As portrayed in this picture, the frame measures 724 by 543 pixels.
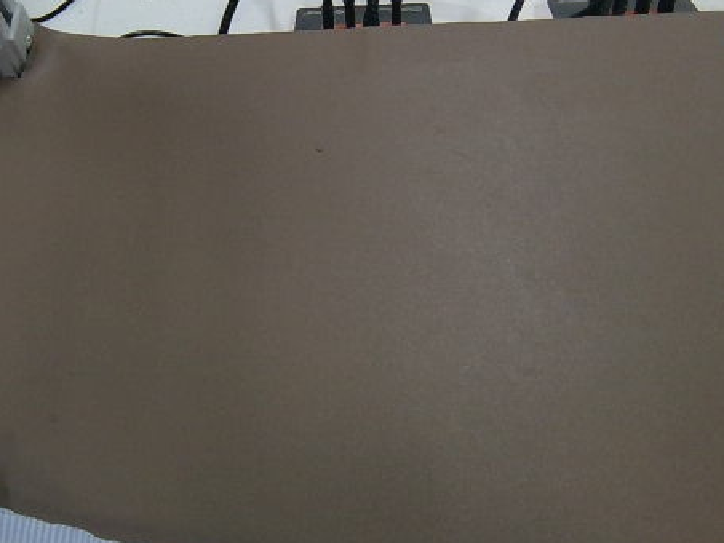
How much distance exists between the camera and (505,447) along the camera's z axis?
294 millimetres

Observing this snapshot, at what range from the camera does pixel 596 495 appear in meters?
0.286

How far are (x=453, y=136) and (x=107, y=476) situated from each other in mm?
223

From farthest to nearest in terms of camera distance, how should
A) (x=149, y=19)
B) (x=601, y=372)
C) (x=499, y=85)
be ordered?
(x=149, y=19)
(x=499, y=85)
(x=601, y=372)

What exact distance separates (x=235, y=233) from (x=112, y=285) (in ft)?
0.199

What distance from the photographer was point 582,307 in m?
0.324

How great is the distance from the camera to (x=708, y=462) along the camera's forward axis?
292 mm

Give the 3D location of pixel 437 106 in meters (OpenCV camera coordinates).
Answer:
(0.037, -0.083, 0.377)

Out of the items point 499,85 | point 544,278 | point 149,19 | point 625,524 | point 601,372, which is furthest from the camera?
point 149,19

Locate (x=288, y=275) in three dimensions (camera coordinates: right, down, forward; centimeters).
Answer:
(-3.3, 0.2, 33.2)

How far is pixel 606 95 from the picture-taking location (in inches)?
14.93

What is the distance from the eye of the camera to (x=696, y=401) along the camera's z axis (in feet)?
0.997

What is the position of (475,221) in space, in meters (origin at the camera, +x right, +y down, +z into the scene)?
(0.052, -0.023, 0.345)

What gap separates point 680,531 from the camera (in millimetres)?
280

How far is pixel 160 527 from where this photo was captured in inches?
10.97

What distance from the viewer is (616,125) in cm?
37.0

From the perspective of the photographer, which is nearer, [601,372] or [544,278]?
[601,372]

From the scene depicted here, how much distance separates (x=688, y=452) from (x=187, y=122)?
0.272 metres

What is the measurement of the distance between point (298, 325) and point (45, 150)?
0.163 metres

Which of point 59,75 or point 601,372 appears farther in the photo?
point 59,75

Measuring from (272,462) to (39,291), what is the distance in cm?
13.6

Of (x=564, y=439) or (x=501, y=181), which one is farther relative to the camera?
(x=501, y=181)

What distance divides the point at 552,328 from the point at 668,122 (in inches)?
5.04
